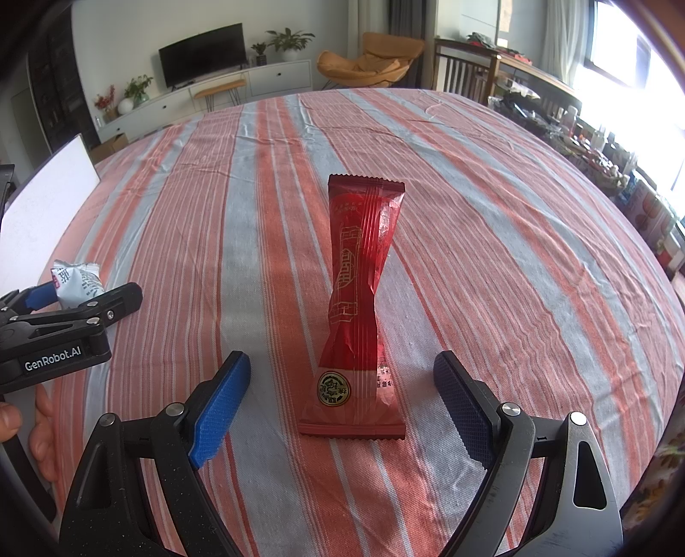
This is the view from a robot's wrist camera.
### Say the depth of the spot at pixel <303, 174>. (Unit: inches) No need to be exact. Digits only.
9

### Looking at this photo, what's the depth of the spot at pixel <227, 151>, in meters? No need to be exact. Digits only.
0.27

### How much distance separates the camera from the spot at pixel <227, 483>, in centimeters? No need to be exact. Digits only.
8

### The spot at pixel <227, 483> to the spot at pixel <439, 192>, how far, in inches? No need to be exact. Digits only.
9

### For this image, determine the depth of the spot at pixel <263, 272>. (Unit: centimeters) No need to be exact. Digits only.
15

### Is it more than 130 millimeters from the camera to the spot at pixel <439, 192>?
Yes.

